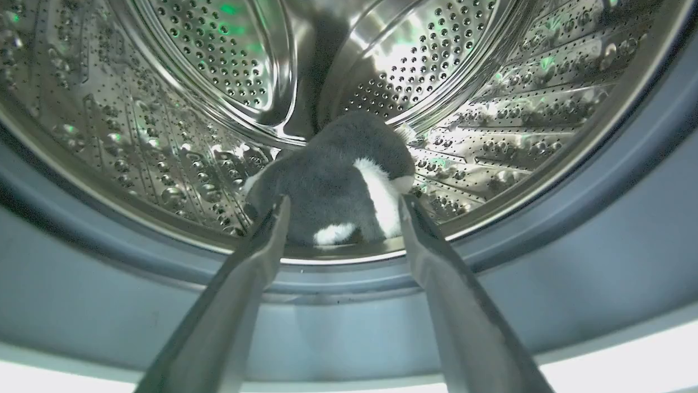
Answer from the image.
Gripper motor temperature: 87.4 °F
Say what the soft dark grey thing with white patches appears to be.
It appears to be a fuzzy, plush piece of fabric or a soft toy.
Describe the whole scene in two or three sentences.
A gripper with two grey fingers reaches into the opening of a washing machine or dryer. Inside the shiny, perforated metal drum lies a soft, dark grey item with white patches. Some green reflections show on the metal.
Report the depth value at the plush laundry at [330, 183].
27.0cm
Is the spot at [339, 328] at less than 8.9cm from the camera? True or false?
False
Of the two, the spot at [306, 255] and the spot at [624, 335], which one is farther back?
The spot at [306, 255]
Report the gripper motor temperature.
87.4 °F
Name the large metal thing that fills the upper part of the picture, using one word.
Drum
